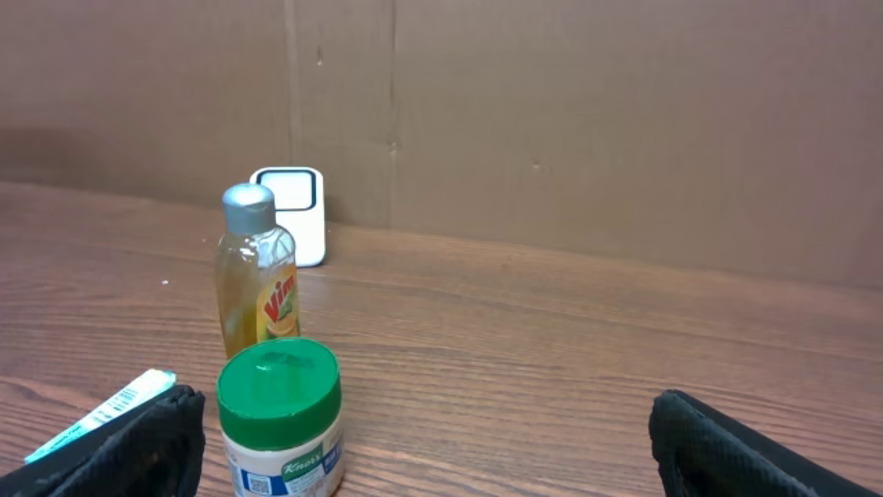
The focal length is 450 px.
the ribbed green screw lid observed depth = 9.7 inches
